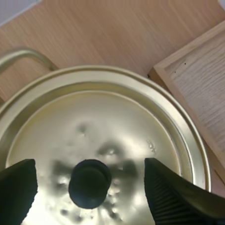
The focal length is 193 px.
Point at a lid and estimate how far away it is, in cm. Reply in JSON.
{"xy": [112, 118], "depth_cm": 14.7}
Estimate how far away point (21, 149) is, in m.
0.145
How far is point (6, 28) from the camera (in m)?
0.228
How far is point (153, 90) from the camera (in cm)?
14.6
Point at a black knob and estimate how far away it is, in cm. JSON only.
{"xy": [90, 183], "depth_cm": 11.2}
